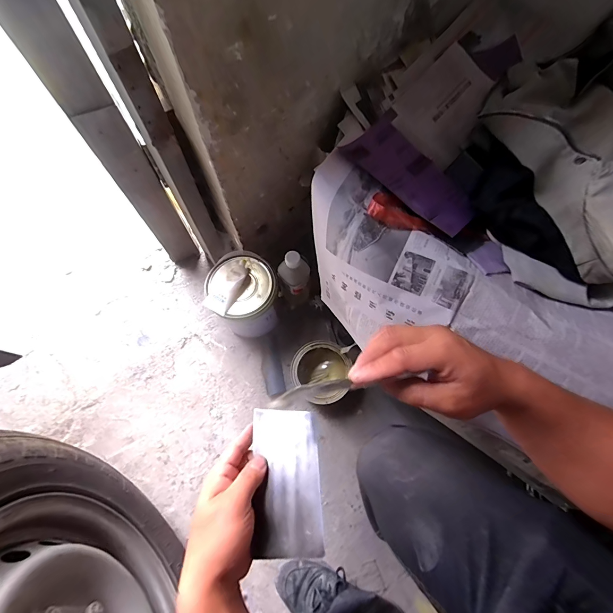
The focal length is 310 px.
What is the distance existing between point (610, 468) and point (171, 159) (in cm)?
68.4

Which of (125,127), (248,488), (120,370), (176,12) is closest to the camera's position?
(248,488)

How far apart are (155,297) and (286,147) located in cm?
54.3

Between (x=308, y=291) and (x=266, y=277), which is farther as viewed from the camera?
(x=308, y=291)

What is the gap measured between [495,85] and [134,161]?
26.31 inches

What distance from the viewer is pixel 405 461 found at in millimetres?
440

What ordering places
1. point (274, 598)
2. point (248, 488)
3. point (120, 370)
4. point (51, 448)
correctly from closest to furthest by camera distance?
1. point (248, 488)
2. point (51, 448)
3. point (274, 598)
4. point (120, 370)

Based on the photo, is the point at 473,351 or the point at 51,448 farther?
the point at 51,448

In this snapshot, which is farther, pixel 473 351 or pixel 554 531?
pixel 554 531

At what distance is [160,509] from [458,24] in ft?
3.757

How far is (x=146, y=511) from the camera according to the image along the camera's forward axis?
1.968 feet

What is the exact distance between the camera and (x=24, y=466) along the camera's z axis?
1.368 feet

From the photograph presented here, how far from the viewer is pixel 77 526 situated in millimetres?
484

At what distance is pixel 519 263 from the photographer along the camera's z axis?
1.458ft

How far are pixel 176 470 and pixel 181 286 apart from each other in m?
0.462

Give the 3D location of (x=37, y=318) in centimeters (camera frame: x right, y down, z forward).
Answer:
(-72.9, 3.2, 85.2)

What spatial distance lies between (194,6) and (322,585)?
2.914ft

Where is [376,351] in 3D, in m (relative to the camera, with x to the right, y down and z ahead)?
(0.061, 0.039, 0.273)

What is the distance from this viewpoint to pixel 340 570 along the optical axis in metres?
0.623

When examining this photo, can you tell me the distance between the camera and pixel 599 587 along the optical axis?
32.4 cm

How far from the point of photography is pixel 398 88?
565mm

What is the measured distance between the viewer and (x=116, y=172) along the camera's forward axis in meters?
0.609

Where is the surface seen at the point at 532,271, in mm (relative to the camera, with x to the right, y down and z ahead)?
(315, -49, 438)
